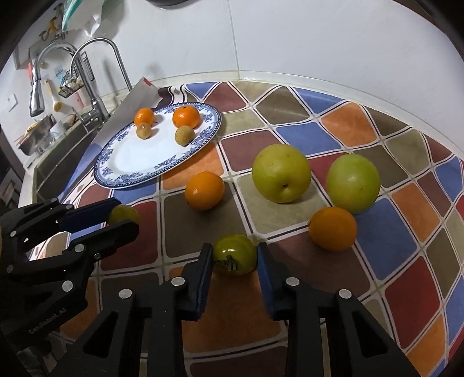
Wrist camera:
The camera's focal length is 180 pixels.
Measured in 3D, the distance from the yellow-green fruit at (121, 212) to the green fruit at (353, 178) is 178 millimeters.
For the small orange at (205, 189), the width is 35 millimeters.
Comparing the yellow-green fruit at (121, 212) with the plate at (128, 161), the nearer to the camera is the yellow-green fruit.
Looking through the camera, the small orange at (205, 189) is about 142 millimeters away.
